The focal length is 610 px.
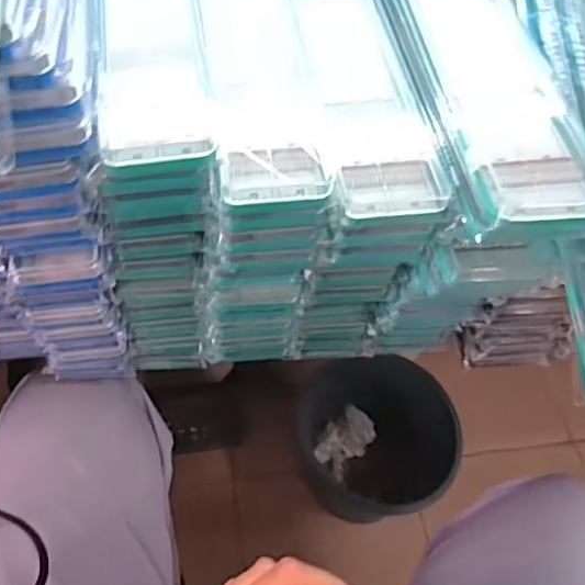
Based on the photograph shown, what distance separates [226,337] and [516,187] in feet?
0.70

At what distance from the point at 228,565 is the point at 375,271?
34.43 inches

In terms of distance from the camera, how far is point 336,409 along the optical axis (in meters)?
1.15

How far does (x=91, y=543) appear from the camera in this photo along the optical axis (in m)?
0.48

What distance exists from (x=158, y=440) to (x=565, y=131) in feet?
1.46

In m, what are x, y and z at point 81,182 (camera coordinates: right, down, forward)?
(-0.102, -0.053, 0.283)

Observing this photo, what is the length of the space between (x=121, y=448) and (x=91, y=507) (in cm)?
6.5

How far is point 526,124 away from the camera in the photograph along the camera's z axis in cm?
34.1

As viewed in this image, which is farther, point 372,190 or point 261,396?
point 261,396

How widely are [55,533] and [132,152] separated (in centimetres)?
33.0

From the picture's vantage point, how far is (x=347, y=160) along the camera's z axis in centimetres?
34.6

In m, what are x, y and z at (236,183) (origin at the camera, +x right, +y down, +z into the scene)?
(-0.029, -0.055, 0.306)

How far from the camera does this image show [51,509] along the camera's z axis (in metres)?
0.48

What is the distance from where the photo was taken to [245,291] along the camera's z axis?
1.292ft

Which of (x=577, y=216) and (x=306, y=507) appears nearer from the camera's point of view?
(x=577, y=216)

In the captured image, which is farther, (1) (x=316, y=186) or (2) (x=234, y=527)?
(2) (x=234, y=527)

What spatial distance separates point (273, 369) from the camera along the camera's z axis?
3.764ft

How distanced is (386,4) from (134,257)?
0.23m

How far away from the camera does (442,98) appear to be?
34.2 centimetres

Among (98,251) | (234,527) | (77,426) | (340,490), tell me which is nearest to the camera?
(98,251)

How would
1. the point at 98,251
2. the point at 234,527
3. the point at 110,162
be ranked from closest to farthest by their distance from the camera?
the point at 110,162 < the point at 98,251 < the point at 234,527

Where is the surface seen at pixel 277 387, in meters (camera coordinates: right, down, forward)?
(-0.033, 0.168, 1.151)

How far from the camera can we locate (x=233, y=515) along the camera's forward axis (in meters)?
1.14
